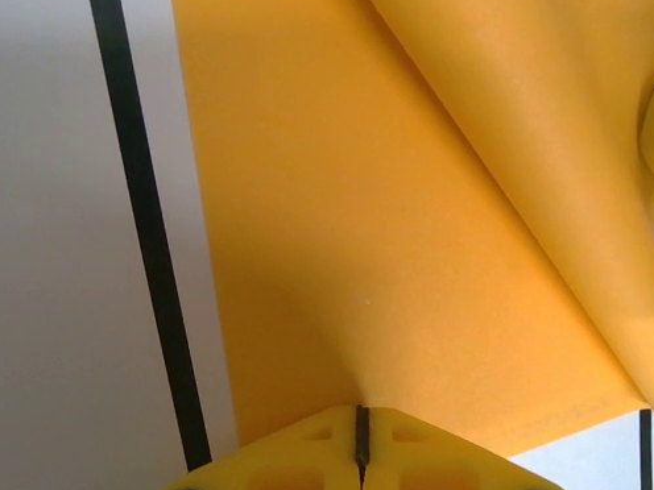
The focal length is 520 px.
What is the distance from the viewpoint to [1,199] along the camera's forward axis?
73 millimetres

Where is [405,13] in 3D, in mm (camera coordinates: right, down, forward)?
(12, -35, 77)

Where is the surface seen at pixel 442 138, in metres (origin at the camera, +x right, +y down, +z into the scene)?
(0.021, -0.019, 0.091)

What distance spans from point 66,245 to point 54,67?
0.03 meters

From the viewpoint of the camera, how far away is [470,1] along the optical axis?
7.3 centimetres

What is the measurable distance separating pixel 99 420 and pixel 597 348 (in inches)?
3.86

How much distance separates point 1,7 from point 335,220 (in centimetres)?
5.5

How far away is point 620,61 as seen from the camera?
9.1 centimetres

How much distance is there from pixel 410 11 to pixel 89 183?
2.09 inches

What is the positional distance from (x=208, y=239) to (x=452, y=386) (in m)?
0.05

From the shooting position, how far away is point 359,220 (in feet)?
0.29

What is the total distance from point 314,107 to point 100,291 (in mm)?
43

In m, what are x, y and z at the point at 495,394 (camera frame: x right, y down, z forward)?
(0.034, 0.030, 0.103)

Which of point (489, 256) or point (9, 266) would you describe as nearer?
point (9, 266)

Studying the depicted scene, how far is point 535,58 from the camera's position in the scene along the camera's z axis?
7.8 centimetres

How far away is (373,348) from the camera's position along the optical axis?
0.09m

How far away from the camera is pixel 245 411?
0.09m

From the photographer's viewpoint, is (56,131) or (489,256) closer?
(56,131)

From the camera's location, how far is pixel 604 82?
0.09 m

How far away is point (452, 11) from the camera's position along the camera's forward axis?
2.92 inches
